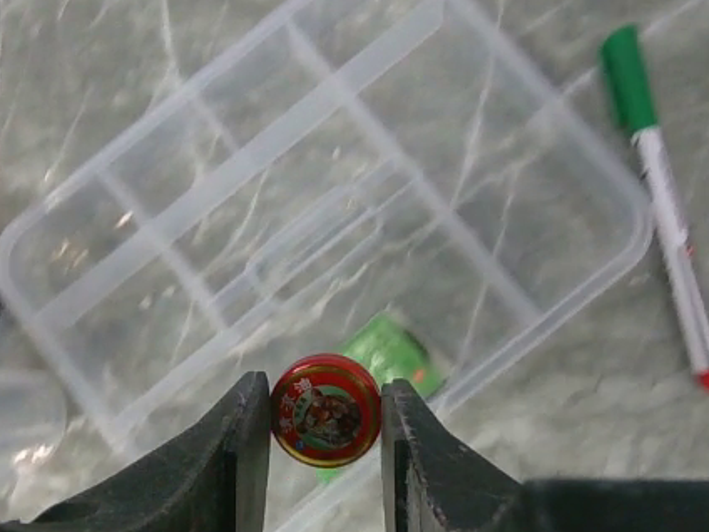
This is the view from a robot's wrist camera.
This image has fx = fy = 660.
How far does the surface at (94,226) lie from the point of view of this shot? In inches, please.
Approximately 10.7 inches.
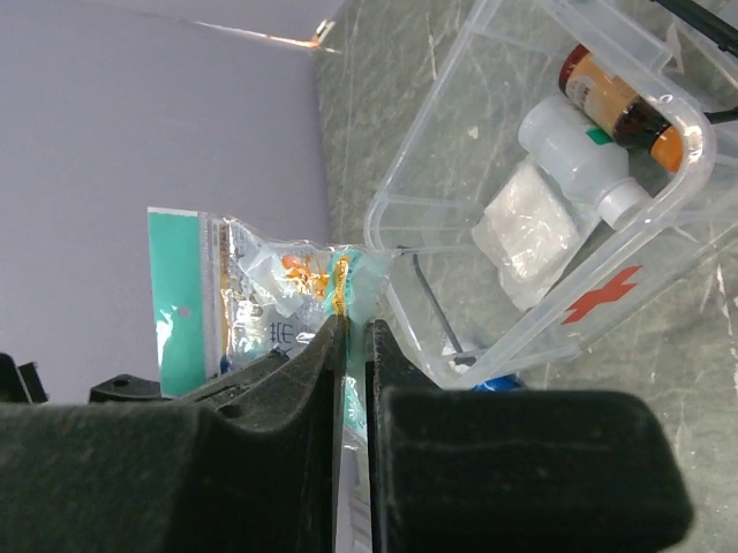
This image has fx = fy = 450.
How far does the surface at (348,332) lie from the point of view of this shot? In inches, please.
Approximately 5.8 inches.
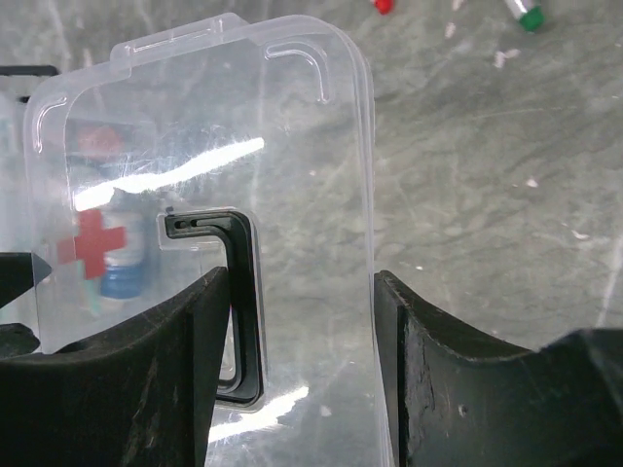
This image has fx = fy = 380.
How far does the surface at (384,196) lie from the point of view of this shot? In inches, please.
Approximately 9.5 inches.
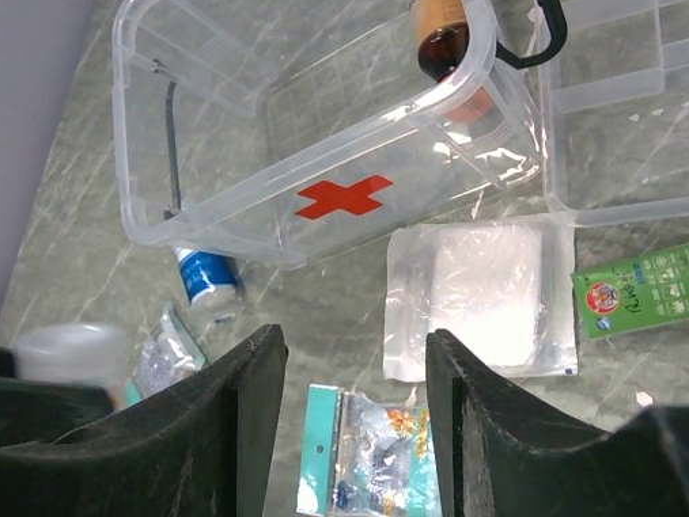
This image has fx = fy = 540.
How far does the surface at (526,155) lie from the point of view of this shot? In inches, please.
Approximately 11.4 inches.
